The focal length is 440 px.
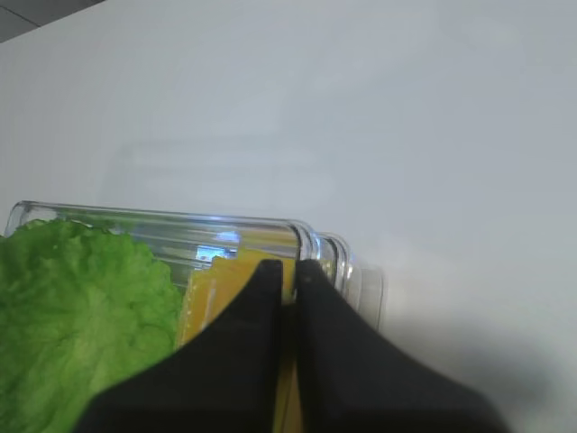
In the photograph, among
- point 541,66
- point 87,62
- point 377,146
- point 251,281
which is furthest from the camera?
point 87,62

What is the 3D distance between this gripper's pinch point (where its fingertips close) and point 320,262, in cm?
2.3

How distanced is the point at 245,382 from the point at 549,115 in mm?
163

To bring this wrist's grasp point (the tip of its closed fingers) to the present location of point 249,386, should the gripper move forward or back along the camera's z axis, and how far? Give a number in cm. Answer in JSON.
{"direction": "back", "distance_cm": 6.4}

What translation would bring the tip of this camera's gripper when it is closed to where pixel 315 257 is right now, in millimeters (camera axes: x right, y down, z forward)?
(8, -8, 15)

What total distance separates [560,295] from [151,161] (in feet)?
0.82

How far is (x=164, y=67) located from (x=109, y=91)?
6.6cm

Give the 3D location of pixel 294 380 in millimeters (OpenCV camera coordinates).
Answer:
(1, 53, 131)

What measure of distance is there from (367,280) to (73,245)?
0.538 ft

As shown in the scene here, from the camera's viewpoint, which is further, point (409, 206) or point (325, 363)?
point (409, 206)

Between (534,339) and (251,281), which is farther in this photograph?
(534,339)

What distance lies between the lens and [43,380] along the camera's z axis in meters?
0.23

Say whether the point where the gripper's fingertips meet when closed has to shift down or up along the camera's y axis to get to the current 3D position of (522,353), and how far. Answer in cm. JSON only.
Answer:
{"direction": "down", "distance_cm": 2.8}

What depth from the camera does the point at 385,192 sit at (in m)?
0.20

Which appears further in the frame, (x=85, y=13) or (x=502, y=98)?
(x=85, y=13)

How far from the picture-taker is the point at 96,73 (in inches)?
14.95

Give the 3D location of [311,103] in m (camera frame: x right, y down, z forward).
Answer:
(0.011, -0.054, 0.238)

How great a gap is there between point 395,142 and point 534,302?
87mm

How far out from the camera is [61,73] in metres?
0.42

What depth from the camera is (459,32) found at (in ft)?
0.65

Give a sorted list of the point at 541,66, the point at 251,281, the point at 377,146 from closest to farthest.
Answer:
the point at 251,281 < the point at 541,66 < the point at 377,146

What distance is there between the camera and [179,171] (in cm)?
28.6

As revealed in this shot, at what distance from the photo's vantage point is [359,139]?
0.705 feet

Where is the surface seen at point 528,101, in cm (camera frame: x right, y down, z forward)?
(9.4, -4.0, 17.5)

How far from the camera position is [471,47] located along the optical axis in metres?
0.19

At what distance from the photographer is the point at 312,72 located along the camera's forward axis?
24.3 cm

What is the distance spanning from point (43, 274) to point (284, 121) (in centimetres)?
15.5
